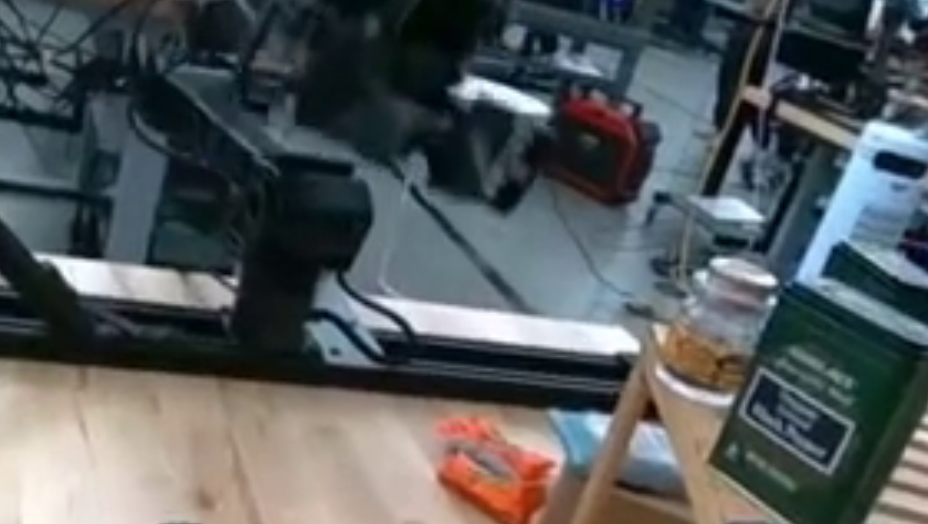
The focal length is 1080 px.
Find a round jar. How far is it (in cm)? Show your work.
Pixel: (710, 339)
Edge pixels: (688, 394), (745, 260)
Apparent size = √((745 - 688)² + (394 - 260)²) = 146 px
Actual size ≈ 6.4 cm
Depth = focal length · actual size / apparent size = 1080 · 6.4 / 146 = 47.3 cm
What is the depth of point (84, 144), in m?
2.857
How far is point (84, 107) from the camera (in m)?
2.824
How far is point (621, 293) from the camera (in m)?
3.746
